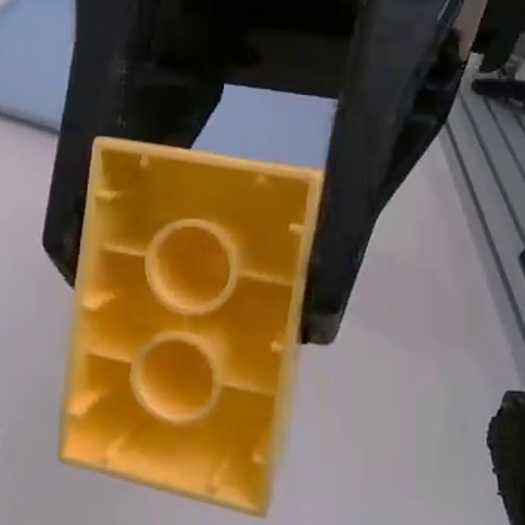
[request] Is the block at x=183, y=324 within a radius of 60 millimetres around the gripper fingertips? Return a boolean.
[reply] True
